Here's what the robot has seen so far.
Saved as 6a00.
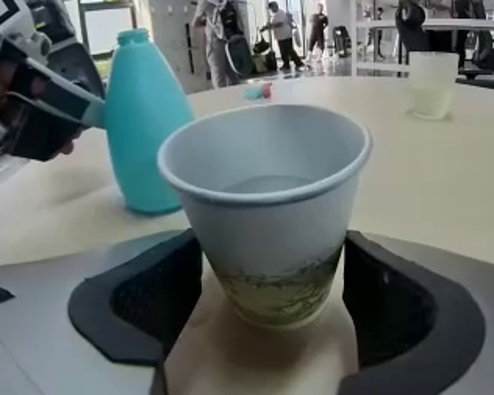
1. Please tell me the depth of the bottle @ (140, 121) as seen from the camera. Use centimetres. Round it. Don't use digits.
Sixteen centimetres.
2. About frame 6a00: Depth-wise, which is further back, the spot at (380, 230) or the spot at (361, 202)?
The spot at (361, 202).
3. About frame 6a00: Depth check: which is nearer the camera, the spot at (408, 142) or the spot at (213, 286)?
The spot at (213, 286).
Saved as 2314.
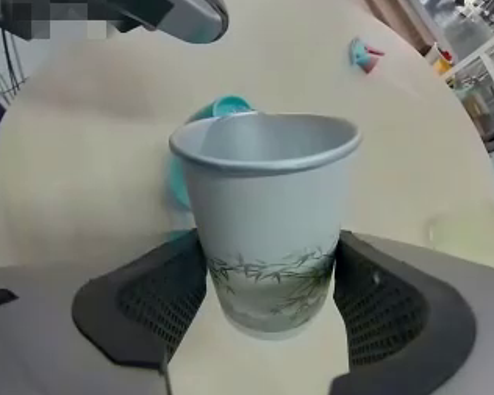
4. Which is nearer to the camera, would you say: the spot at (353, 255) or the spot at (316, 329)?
The spot at (353, 255).
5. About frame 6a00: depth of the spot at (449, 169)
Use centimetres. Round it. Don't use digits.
Eighteen centimetres.
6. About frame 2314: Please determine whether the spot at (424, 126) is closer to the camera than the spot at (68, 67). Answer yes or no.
No.
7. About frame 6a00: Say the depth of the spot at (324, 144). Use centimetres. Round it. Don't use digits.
Ten centimetres.
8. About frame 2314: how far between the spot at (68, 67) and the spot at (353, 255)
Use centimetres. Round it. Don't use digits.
Thirty-four centimetres.
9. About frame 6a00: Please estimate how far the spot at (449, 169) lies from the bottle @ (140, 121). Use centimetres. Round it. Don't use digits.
Twenty-eight centimetres.
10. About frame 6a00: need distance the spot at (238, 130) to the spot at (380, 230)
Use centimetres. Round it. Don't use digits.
Twelve centimetres.
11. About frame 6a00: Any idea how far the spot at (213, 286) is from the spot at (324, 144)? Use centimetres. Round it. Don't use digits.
Ten centimetres.
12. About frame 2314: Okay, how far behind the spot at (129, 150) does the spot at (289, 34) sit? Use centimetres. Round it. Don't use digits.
Ten centimetres.
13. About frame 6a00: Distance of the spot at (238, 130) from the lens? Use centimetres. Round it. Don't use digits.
Ten centimetres.
